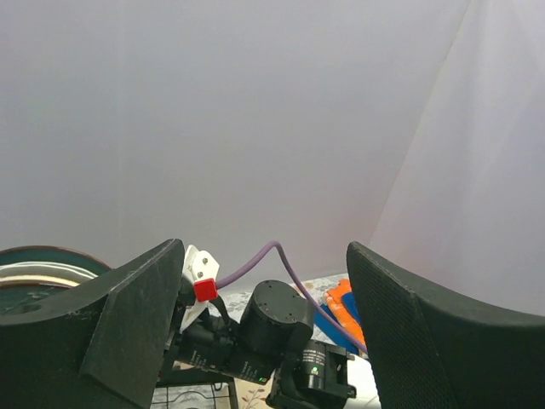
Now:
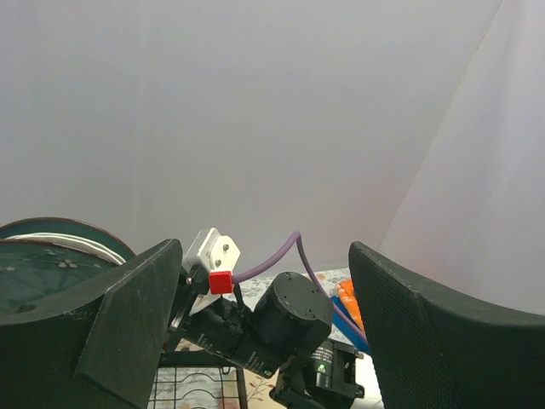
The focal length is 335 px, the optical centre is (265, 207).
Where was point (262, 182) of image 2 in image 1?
[245, 196]
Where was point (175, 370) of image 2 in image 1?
[167, 389]
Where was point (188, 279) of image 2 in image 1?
hidden
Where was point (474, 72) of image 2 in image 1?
[442, 80]
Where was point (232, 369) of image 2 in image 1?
[224, 385]
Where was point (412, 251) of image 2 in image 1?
[396, 255]
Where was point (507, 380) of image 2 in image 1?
on the gripper
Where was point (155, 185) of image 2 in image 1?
[138, 205]
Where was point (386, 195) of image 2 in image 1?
[367, 201]
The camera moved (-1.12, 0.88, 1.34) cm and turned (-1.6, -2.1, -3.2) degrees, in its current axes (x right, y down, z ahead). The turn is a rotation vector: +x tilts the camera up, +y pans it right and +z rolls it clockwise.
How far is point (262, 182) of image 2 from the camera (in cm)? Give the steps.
Match in image 1: (245, 196)
Lens distortion: small
Corrected for the turn = (245, 196) rotated by (1.6, 2.1, 3.2) degrees = (258, 186)
Parallax in x = 258 - 262 = -4 px, too small to triangulate
Depth ≈ 85.5 cm
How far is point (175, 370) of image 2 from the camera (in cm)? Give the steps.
Match in image 1: (167, 389)
Lens distortion: small
Corrected for the turn = (167, 389) rotated by (1.6, 2.1, 3.2) degrees = (172, 370)
Parallax in x = 172 - 175 = -3 px, too small to triangulate
Depth ≈ 68.6 cm
